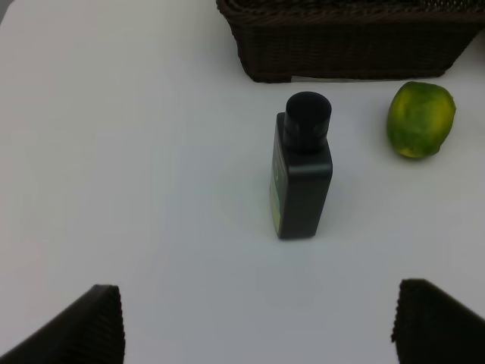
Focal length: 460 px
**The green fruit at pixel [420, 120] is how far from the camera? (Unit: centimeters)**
43.3

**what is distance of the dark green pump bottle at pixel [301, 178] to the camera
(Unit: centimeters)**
33.7

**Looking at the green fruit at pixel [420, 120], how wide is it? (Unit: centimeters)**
5.9

